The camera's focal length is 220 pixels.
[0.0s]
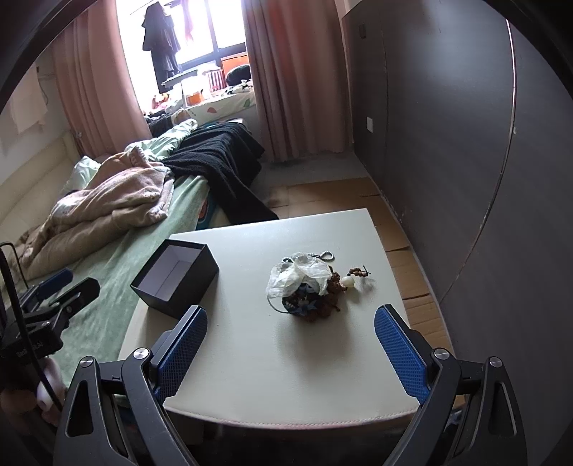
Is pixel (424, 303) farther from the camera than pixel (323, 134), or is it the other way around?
Pixel (323, 134).
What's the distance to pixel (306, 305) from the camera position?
About 25.8 cm.
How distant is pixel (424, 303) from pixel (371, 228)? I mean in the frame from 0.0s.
About 52.5 cm.
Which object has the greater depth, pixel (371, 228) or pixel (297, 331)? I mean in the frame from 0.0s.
Pixel (371, 228).
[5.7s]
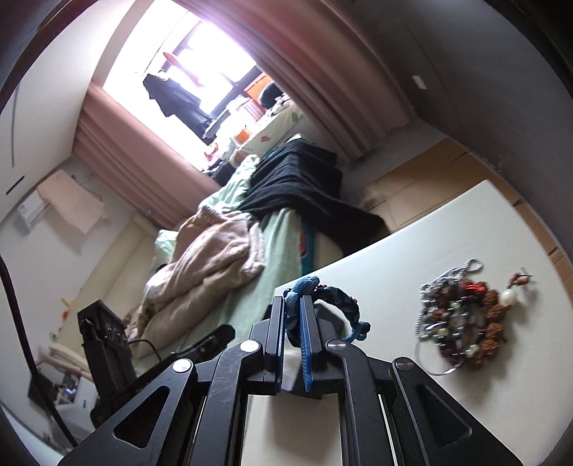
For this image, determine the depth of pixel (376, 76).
About 102.8 cm.
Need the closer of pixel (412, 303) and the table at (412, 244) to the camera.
Pixel (412, 303).
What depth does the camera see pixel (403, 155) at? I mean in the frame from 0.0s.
About 81.2 cm.
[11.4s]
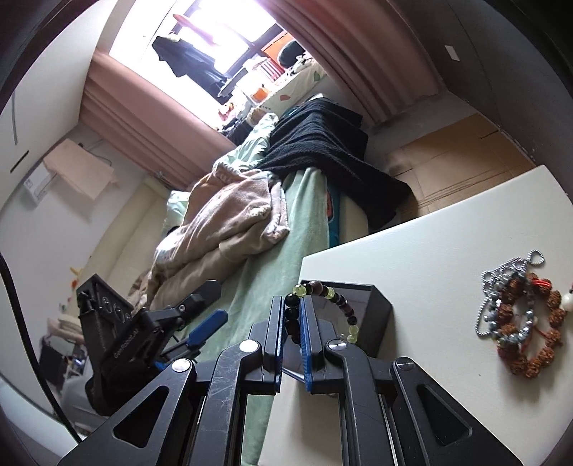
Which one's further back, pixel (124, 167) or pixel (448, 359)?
Pixel (124, 167).
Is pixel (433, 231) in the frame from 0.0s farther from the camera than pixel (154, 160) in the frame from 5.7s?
No.
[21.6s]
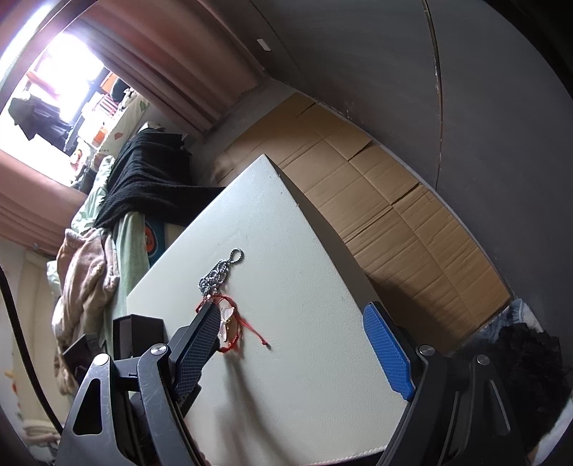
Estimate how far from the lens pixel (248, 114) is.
About 120.7 cm.
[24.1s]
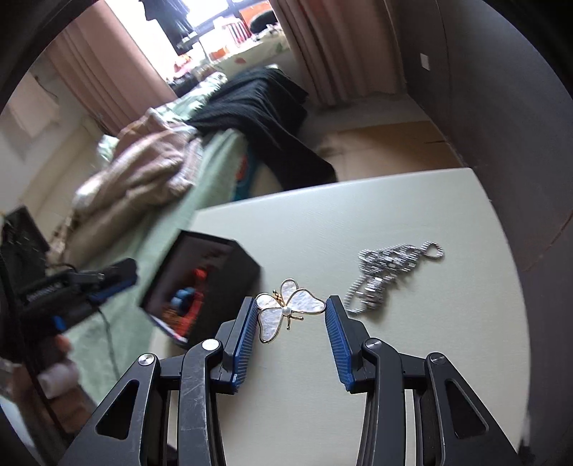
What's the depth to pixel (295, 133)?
About 102.0 cm.
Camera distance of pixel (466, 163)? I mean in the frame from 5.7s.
About 74.4 cm.
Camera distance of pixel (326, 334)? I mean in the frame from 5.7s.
About 8.7 cm.
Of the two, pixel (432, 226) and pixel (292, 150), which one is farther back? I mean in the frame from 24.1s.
Pixel (292, 150).
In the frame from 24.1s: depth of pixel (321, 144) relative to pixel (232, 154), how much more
About 57.1 cm.
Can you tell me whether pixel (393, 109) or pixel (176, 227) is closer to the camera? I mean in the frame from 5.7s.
Pixel (393, 109).
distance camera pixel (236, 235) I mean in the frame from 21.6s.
About 26.4 cm.
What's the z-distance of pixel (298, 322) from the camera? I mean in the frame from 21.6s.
About 19.0 cm.
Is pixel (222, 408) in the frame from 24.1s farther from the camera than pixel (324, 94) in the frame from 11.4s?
No.
